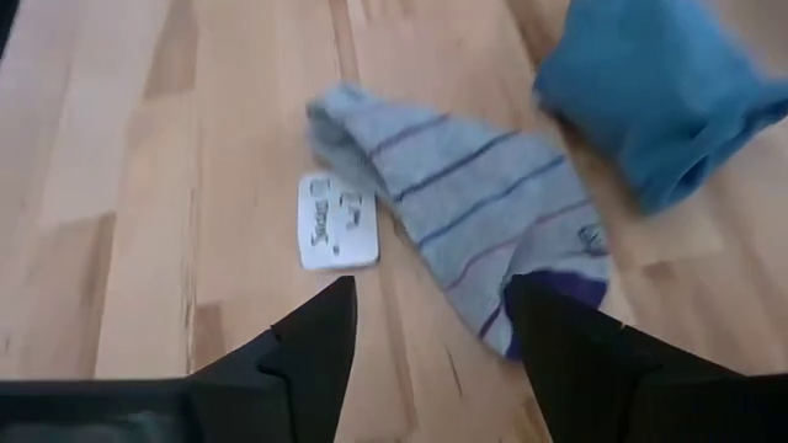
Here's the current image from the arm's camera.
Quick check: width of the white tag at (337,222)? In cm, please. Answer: I'd estimate 3.7 centimetres.
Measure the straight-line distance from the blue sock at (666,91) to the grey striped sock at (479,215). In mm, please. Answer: Looks like 81 millimetres.
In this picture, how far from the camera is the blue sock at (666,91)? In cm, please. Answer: Looks like 14.4 centimetres.
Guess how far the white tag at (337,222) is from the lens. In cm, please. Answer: Close to 18.3 centimetres.
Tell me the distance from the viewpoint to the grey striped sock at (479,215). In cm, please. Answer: Roughly 16.1 centimetres from the viewpoint.
